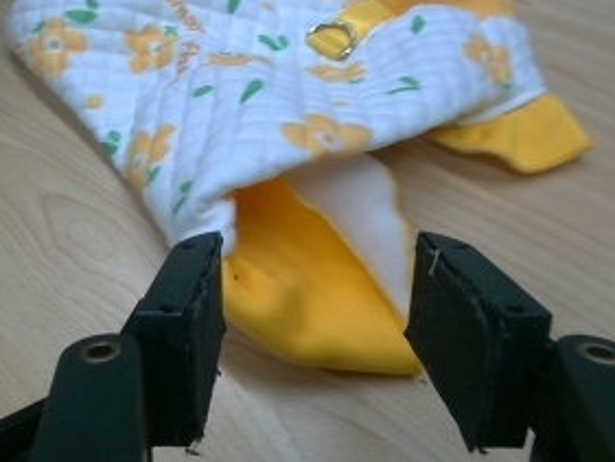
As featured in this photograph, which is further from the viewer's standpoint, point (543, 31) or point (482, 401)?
point (543, 31)

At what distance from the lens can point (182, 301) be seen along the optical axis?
0.233 ft

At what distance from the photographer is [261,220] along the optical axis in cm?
16.4

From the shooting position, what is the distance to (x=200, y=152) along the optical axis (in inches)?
6.32

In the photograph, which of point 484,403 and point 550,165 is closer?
point 484,403

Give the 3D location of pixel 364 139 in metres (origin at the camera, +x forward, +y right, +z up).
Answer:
(0.167, 0.019, 0.032)

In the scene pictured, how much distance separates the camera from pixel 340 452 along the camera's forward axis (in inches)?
5.27

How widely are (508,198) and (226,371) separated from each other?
130 mm

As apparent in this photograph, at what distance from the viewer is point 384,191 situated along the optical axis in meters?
0.17

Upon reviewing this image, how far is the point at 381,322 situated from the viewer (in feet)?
0.47

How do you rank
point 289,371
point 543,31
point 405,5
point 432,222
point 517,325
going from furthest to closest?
point 543,31 > point 405,5 > point 432,222 > point 289,371 > point 517,325

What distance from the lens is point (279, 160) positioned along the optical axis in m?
0.15

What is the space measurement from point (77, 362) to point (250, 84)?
0.450 feet

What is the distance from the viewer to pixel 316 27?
0.23 m

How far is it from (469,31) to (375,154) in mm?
67

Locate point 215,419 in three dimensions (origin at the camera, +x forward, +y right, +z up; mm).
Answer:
(137, -27, -56)

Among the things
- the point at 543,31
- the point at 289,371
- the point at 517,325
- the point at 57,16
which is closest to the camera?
the point at 517,325

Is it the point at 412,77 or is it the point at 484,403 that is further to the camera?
the point at 412,77

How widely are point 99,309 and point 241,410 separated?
0.198 feet

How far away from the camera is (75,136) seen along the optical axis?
0.21 metres

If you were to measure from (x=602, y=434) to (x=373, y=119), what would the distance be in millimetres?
138

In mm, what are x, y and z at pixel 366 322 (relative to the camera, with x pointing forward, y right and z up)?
(142, 17, -27)
